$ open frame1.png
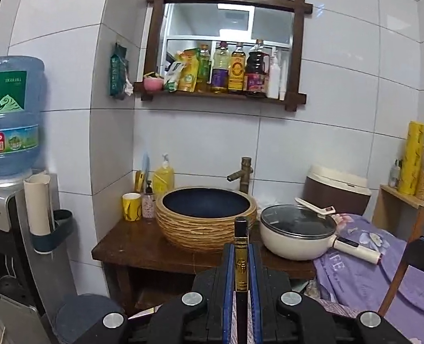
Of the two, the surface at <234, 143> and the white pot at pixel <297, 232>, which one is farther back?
the surface at <234, 143>

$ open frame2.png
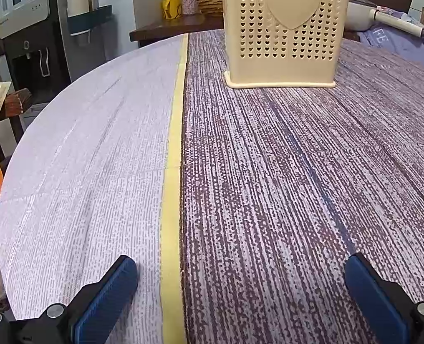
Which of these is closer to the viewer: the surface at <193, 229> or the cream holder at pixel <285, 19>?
the surface at <193, 229>

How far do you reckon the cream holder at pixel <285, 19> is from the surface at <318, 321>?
around 25.7 cm

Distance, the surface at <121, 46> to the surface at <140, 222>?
around 98.3 cm

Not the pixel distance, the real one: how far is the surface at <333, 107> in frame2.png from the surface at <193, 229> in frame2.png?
around 18.9 cm

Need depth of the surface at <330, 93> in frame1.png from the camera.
around 107.0 cm

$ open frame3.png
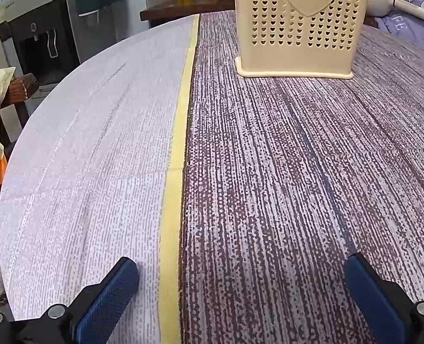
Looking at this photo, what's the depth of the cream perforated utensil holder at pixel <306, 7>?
around 19.2 cm

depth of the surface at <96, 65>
around 34.1 cm

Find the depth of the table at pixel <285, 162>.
around 16.0 cm

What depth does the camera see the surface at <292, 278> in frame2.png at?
around 10.6 cm

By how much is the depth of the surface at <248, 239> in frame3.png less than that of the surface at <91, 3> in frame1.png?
56.1 cm

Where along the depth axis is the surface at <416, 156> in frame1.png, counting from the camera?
around 91.2 cm

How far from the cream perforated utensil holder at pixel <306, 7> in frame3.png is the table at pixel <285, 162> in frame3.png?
around 15.7 cm

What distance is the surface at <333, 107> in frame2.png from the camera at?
around 23.0 cm

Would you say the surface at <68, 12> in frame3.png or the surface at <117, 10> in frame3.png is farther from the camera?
the surface at <117, 10> in frame3.png

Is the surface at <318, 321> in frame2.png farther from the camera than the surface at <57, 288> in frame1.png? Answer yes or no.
no

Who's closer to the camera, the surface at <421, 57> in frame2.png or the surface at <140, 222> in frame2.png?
the surface at <140, 222> in frame2.png

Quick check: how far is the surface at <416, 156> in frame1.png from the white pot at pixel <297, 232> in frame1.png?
around 73.4 cm

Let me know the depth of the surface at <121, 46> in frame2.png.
around 89.8 cm

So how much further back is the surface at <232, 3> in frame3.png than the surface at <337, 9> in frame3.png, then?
around 48.8 cm

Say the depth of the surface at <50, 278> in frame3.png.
around 11.3 cm

